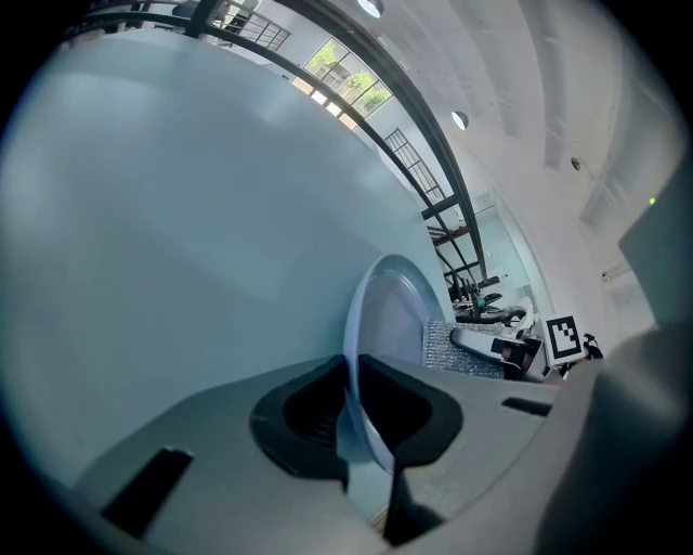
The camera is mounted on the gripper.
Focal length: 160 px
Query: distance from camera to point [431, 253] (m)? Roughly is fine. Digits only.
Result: 0.54
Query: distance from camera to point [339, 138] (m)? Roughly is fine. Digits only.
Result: 0.32
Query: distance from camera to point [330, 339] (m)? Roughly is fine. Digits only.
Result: 0.13
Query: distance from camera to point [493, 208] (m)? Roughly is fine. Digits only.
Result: 3.53
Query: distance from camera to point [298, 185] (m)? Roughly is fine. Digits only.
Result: 0.16
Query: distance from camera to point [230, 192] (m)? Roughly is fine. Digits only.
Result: 0.10
